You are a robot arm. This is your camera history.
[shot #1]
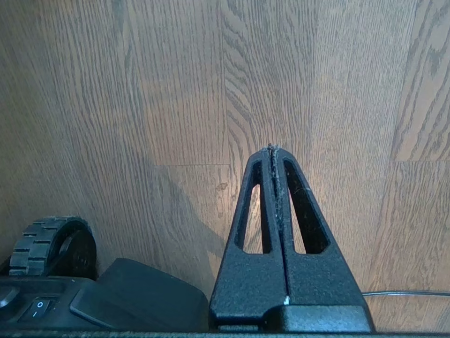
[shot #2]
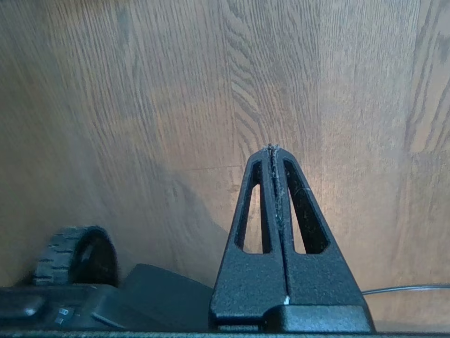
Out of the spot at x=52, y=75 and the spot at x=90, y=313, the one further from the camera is the spot at x=52, y=75.
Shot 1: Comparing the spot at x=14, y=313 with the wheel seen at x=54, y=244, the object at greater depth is the wheel seen at x=54, y=244.
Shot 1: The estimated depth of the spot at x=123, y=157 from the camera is 48.9 centimetres.
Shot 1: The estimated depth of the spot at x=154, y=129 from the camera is 46.5 centimetres.
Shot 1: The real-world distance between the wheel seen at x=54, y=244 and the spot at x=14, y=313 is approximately 11.3 centimetres.
